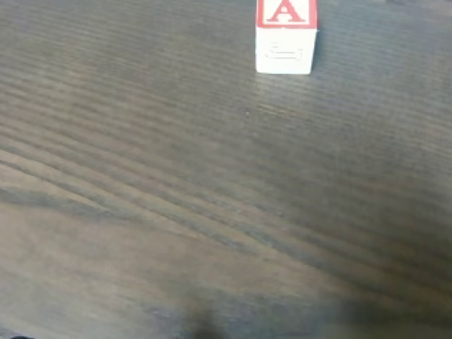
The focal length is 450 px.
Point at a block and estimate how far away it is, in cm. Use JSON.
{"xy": [284, 6], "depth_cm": 22.2}
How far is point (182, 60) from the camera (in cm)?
24.8
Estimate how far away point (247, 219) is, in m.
0.202
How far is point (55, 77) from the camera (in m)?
0.245
